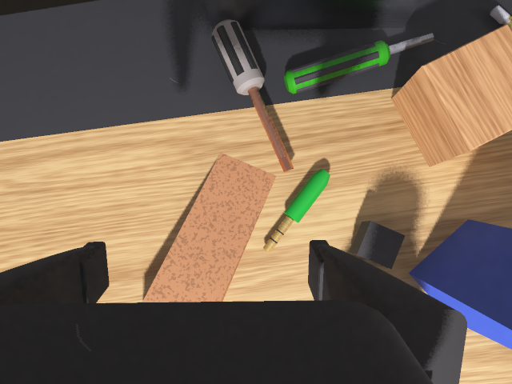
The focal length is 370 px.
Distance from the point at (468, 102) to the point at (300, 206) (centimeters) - 12.1 cm
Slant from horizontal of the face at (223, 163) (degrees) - 17°
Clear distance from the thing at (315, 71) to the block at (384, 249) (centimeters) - 10.4 cm
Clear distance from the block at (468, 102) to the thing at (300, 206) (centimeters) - 6.9 cm
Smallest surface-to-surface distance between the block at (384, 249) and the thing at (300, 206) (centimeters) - 3.6 cm
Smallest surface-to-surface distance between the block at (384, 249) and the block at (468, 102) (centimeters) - 5.7 cm
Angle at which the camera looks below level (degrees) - 84°
